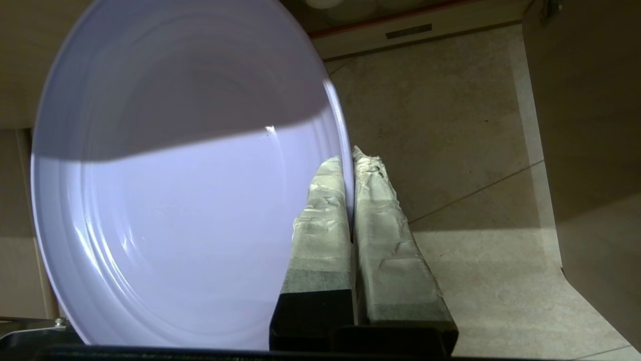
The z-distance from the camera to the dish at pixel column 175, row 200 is 19cm.
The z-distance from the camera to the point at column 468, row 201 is 61cm.
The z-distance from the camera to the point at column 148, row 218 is 20cm.
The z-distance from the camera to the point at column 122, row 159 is 20cm.
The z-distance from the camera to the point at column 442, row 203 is 62cm.
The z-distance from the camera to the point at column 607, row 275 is 38cm.
